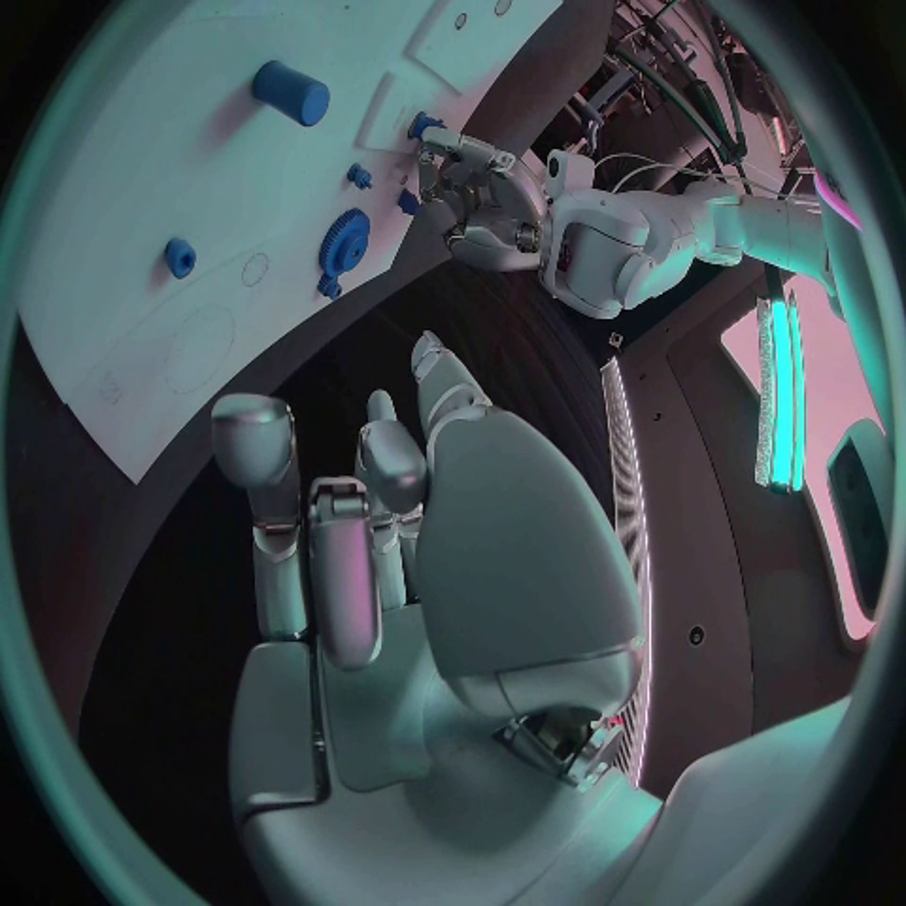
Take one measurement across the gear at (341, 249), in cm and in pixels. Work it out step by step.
Actual span ≈ 7.5 cm
Edges: (318, 288), (364, 213)
Span in the image = sqrt((364 - 318)^2 + (288 - 213)^2) = 88 px
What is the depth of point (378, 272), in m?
0.34
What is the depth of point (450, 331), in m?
0.93
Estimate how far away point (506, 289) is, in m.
1.50
